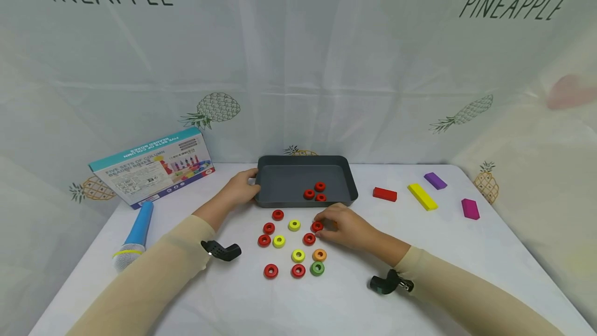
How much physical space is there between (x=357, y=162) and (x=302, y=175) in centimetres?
19.2

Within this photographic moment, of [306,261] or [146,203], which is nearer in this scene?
[306,261]

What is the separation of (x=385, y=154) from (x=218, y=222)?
0.514 meters

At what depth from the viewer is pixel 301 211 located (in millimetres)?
552

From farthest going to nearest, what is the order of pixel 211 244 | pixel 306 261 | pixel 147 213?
pixel 147 213, pixel 306 261, pixel 211 244

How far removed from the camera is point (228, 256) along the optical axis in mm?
396

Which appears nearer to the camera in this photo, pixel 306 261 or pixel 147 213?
pixel 306 261

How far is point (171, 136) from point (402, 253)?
563mm

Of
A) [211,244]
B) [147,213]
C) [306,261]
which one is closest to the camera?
[211,244]

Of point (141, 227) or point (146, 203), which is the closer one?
point (141, 227)

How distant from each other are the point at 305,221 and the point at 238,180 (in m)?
0.196

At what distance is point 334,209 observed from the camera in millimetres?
480

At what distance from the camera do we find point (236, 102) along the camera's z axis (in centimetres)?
47.4

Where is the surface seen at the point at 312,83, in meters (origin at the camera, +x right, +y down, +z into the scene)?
(0.030, -0.189, 0.427)

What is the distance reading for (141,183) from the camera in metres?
0.496

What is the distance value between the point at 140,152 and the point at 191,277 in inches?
11.88

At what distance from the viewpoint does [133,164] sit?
453 millimetres

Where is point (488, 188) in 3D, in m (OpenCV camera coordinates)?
(0.546, 0.064, 0.609)

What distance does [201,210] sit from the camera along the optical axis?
1.367 feet

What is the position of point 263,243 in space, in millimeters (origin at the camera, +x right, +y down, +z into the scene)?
(-76, 188, 475)

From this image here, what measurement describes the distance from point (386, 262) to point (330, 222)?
0.148 m

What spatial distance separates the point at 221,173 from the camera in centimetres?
64.1

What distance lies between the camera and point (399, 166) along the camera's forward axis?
0.692 meters
